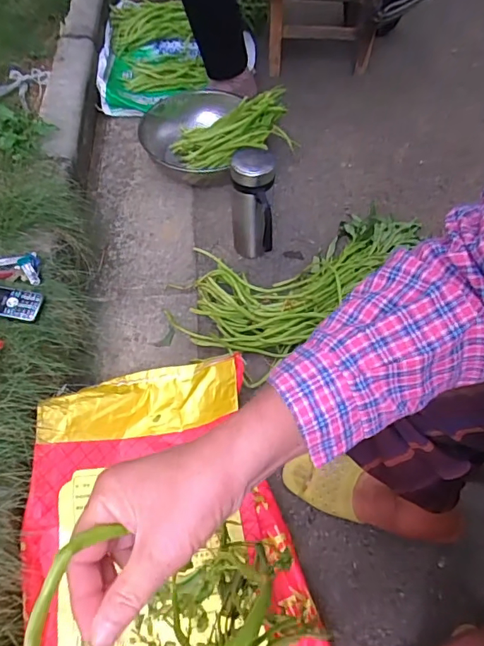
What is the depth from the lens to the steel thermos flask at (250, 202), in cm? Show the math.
Edge pixels: (252, 148), (252, 258)
Real span parallel to the image plane ≈ 22.3 cm
Span in the image = 258 - 148 = 110 px
Focal length ≈ 460 px
Depth = focal length * real span / span in the image = 460 * 22.3 / 110 = 93.3 cm
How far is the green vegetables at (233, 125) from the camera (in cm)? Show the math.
Edge pixels: (171, 146), (285, 113)
Real span parallel to the image plane ≈ 30.0 cm
Span in the image = sqrt((285 - 171)^2 + (146 - 113)^2) = 119 px
Depth = focal length * real span / span in the image = 460 * 30.0 / 119 = 116.0 cm
